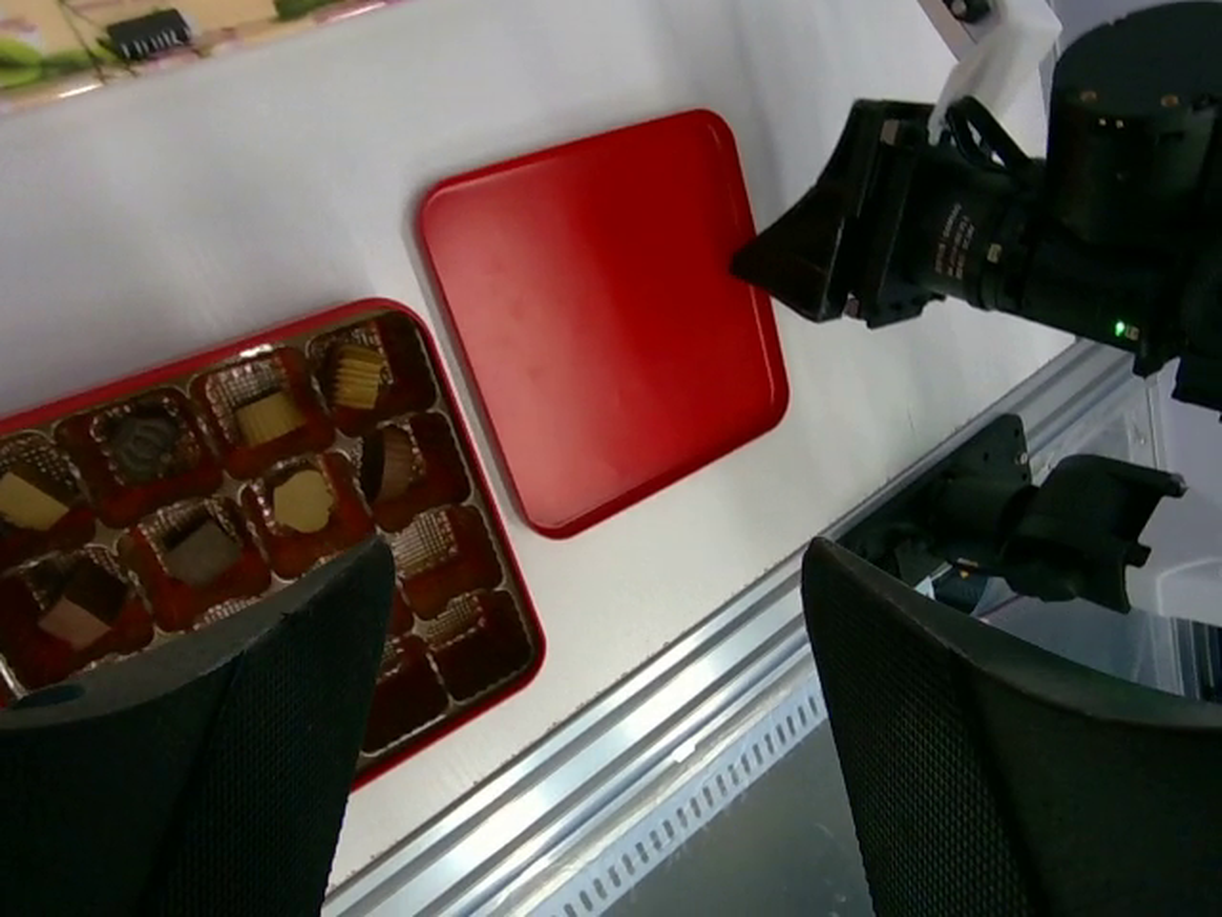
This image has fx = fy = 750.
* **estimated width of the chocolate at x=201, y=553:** 2.3 centimeters
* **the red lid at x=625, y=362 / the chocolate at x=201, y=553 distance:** 22.3 centimeters
